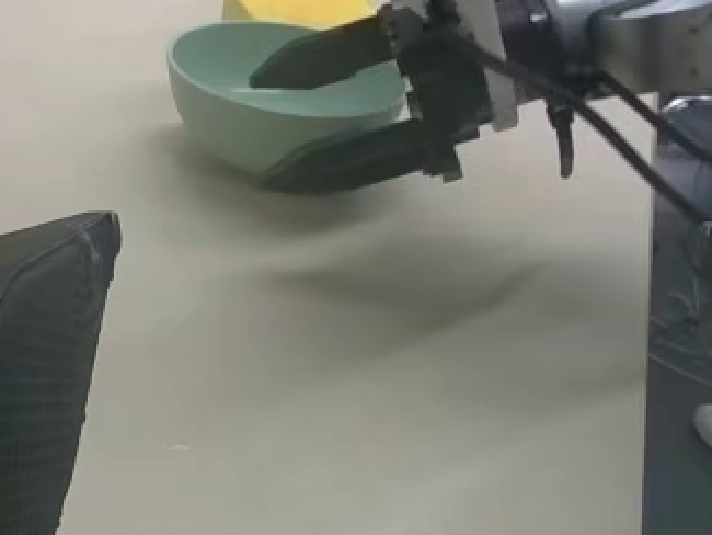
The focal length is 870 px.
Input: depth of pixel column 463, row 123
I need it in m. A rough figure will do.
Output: 0.35 meters
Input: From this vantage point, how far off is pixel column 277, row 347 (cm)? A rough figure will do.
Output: 35 centimeters
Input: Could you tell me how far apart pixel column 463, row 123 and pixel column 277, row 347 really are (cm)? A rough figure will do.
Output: 12 centimeters
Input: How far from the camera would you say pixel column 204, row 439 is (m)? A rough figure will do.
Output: 0.30 meters
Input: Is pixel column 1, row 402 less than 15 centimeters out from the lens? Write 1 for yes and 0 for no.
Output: 1
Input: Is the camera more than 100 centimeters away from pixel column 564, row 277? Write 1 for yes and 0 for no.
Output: 0
